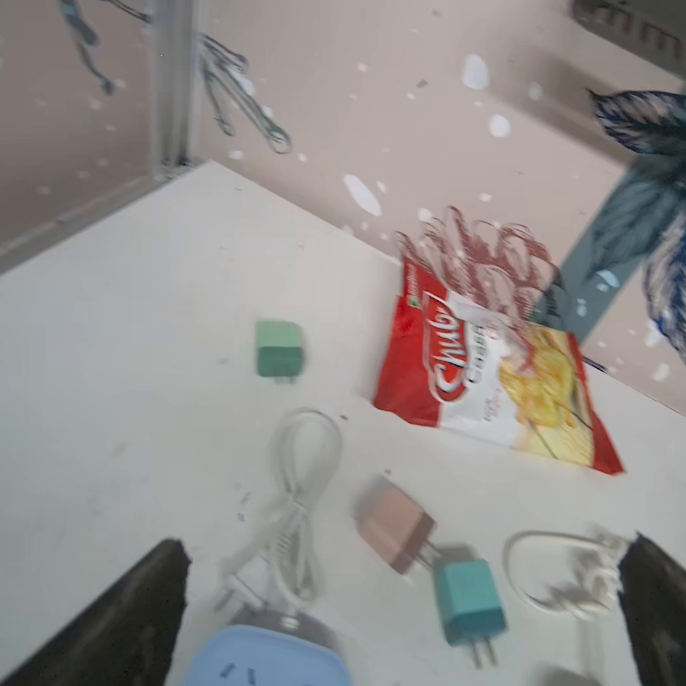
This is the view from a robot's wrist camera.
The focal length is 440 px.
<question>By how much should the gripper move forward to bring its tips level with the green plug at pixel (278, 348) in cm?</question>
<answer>29.0</answer>
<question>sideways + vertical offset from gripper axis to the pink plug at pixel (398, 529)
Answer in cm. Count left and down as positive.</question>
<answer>-0.2, +20.3</answer>
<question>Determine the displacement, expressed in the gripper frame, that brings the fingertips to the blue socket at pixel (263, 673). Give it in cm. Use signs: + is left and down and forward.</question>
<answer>+7.5, +19.7, +7.6</answer>
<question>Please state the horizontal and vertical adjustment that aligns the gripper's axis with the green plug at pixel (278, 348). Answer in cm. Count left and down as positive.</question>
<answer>+10.7, +12.7</answer>
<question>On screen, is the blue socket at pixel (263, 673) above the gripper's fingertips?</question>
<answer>no</answer>
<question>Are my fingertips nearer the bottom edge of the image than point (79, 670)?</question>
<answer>no</answer>
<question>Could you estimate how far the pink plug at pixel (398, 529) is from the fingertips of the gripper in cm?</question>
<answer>26.4</answer>
